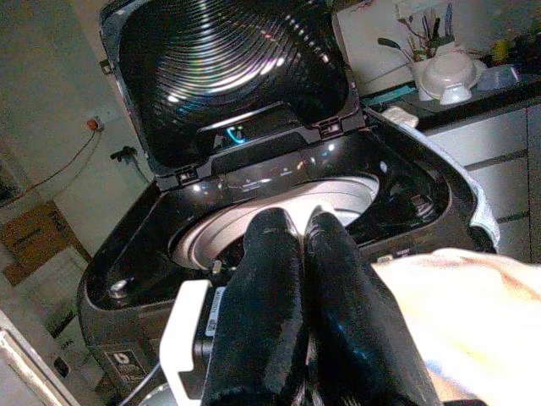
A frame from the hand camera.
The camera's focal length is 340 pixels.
Question: Which lies at a shorter distance from the camera: point (494,64) or point (186,109)? Answer in a sentence.
Answer: Between point (186,109) and point (494,64), the nearer to the camera turns out to be point (186,109).

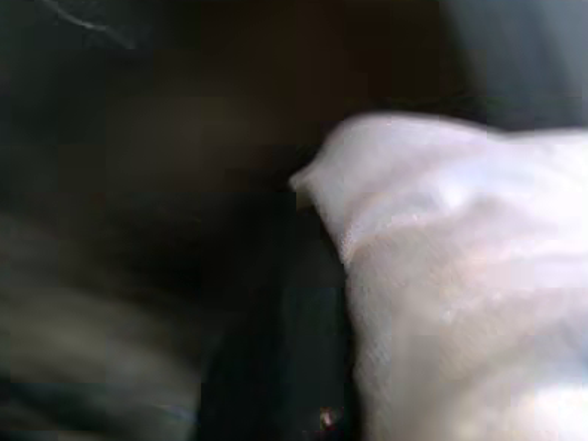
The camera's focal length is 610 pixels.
Question: Which lies at a shorter distance from the camera: point (413,139) or point (308,292)? Answer in a sentence.
Answer: Between point (308,292) and point (413,139), the nearer to the camera turns out to be point (308,292).

